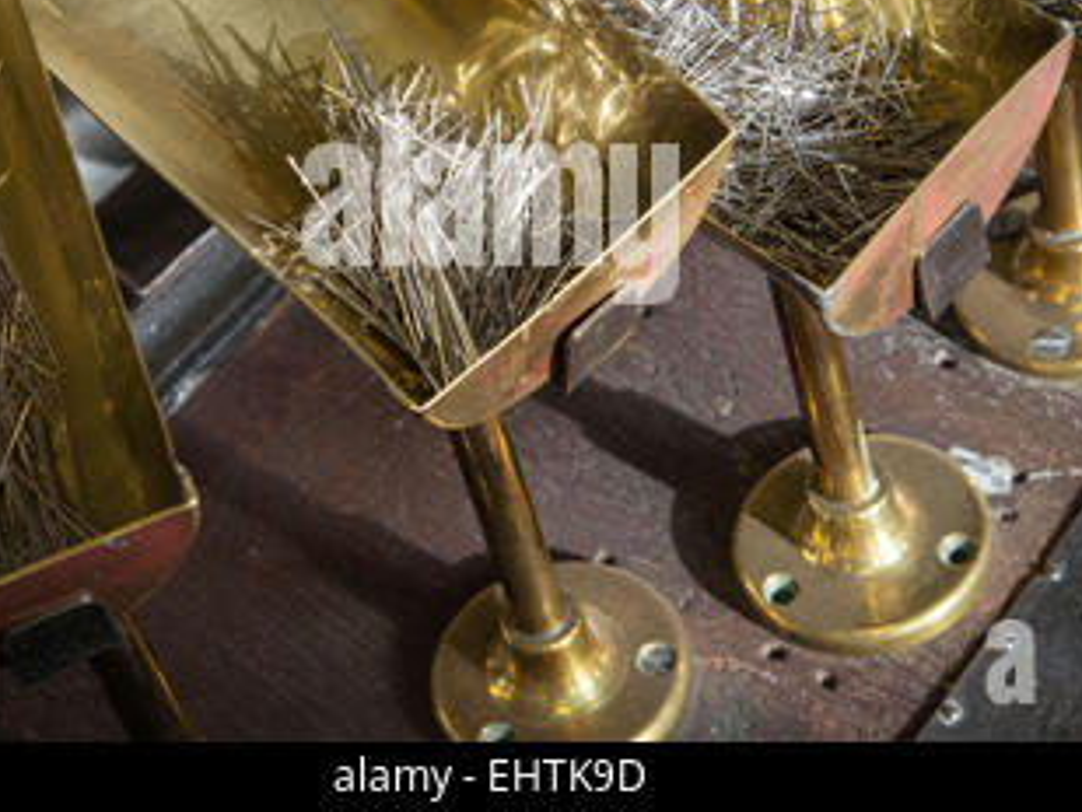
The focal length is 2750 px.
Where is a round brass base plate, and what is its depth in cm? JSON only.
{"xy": [544, 694], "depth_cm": 54.2}
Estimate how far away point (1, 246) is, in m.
0.49
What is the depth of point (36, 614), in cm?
44.0
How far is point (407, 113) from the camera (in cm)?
51.1
